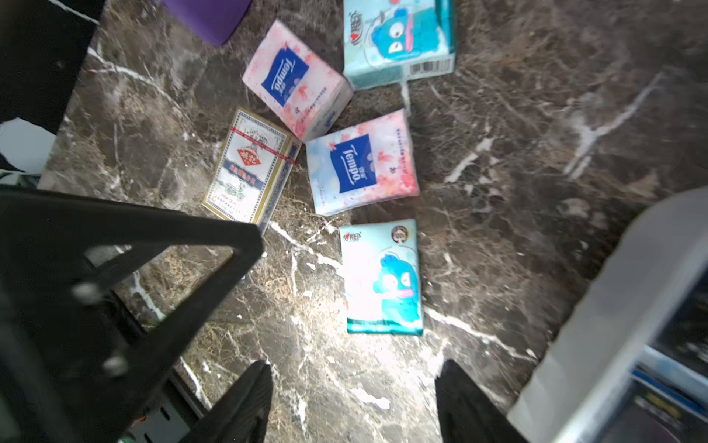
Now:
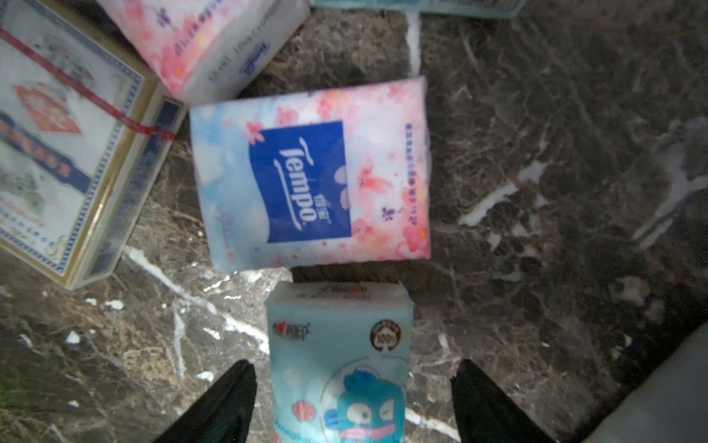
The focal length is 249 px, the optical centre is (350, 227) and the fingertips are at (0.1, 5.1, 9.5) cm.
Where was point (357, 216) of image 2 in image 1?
[378, 174]
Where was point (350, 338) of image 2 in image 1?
[381, 237]
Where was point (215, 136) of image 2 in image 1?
[316, 151]
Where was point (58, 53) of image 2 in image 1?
[255, 133]
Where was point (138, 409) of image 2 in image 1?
[271, 318]
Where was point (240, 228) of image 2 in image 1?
[327, 189]
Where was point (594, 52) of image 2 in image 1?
[507, 75]
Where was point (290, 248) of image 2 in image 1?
[349, 194]
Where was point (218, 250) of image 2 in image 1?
[318, 201]
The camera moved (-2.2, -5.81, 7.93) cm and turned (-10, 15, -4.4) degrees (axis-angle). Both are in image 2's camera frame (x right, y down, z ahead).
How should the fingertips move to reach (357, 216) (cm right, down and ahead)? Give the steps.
Match in image 1: (378, 174)
Lens distortion: small
Without the rotation = (378, 174) rotated by (10, -15, 4.4) degrees = (318, 126)
Parallax in y = 126 - 216 = -90 px
Pixels from centre = 126 - 227 = -101 px
Depth = (focal length * move down - pixels from centre * move ahead) / parallax = (249 * (-5.81) - (-101) * 7.93) / (-90) = (-1446.69 - (-800.93)) / (-90) = -645.76 / (-90) = 7.2 cm
Right of the camera = (x - centre x) * depth / focal length = (357 - 350) * 7.2 / 249 = 0.2 cm
Down from the camera = (y - centre y) * depth / focal length = (216 - 227) * 7.2 / 249 = -0.3 cm
From the fingertips = (right, down, depth) - fingertips = (0.2, -0.3, 7.2) - (0.1, 5.1, 9.5) = (0.1, -5.4, -2.3) cm
Between the fingers? no
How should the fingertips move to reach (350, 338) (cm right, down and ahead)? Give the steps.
Match in image 1: (381, 237)
Lens distortion: small
Without the rotation = (381, 237) rotated by (10, -15, 4.4) degrees = (316, 193)
Parallax in y = 193 - 338 = -145 px
Pixels from centre = 193 - 227 = -34 px
Depth = (focal length * move down - pixels from centre * move ahead) / parallax = (249 * (-5.81) - (-34) * 7.93) / (-145) = (-1446.69 - (-269.62)) / (-145) = -1177.07 / (-145) = 8.1 cm
Right of the camera: about 0.0 cm
Down from the camera: about 3.4 cm
From the fingertips = (right, down, depth) - fingertips = (0.0, 3.4, 8.1) - (0.1, 5.1, 9.5) = (-0.1, -1.7, -1.4) cm
Between the fingers? no
